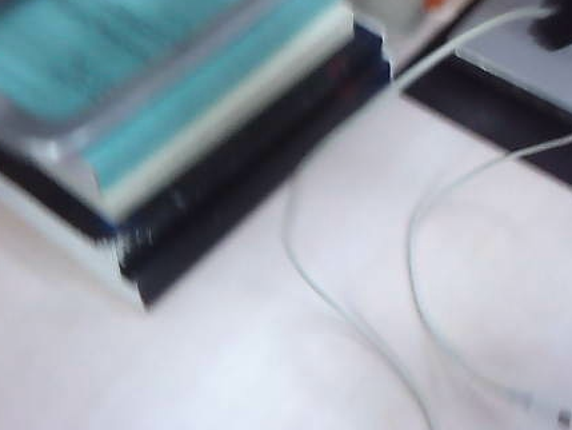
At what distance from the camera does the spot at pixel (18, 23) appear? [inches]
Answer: about 15.6 inches
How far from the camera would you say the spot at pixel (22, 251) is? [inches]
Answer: about 16.3 inches
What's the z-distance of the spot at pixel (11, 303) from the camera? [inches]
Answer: about 15.4 inches
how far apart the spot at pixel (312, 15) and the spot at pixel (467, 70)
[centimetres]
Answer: about 16.1 centimetres
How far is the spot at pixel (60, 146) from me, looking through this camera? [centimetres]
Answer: about 33.5 centimetres
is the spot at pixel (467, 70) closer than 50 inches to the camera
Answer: yes
